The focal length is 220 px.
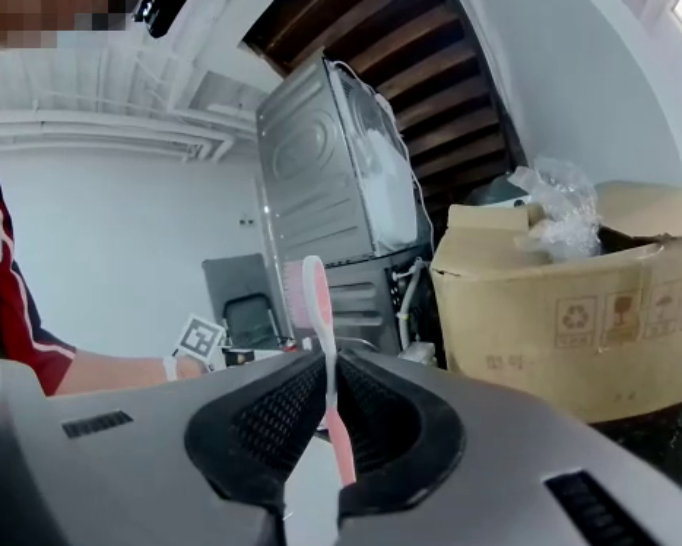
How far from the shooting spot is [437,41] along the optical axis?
2.937ft

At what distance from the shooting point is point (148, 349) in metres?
1.490

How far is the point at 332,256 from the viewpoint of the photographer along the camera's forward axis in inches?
30.19

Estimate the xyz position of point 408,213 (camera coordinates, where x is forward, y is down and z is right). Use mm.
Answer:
(774, -214, 250)

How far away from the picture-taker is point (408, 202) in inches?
31.00

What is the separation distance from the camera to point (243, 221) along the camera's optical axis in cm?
233.0

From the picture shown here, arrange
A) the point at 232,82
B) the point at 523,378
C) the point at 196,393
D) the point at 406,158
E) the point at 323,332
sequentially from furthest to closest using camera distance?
1. the point at 232,82
2. the point at 406,158
3. the point at 523,378
4. the point at 323,332
5. the point at 196,393

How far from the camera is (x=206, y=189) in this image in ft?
6.626

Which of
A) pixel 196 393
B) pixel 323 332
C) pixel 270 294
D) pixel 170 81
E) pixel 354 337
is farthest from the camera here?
pixel 270 294

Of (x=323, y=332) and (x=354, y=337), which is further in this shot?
(x=354, y=337)

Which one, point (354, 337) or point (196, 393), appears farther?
point (354, 337)

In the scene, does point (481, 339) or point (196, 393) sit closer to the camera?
point (196, 393)

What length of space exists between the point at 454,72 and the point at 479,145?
2.351ft

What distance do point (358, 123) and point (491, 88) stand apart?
128.9 centimetres

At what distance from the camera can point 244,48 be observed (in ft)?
3.130

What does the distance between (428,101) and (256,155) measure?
7.188 feet

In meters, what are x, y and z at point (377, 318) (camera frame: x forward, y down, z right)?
(0.705, 0.148, 0.116)

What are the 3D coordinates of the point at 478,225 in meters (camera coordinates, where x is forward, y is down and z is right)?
(0.635, -0.142, 0.445)

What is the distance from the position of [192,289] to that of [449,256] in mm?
2139

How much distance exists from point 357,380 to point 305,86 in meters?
0.985

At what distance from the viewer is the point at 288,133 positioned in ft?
2.568

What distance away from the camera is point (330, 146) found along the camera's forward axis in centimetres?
68.0

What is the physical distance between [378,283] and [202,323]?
1.602 ft
